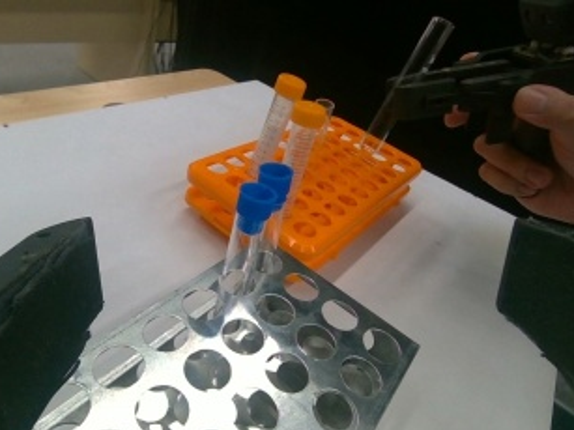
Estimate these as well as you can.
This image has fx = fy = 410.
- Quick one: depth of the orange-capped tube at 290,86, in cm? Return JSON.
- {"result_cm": 28.1}
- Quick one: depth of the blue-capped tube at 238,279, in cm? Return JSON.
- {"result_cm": 19.9}
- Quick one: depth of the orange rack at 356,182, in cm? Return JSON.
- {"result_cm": 36.6}
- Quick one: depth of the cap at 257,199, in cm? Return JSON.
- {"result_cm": 17.7}
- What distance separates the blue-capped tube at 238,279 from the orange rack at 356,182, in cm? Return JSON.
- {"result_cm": 20.5}
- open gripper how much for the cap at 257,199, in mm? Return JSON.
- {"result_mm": 14}
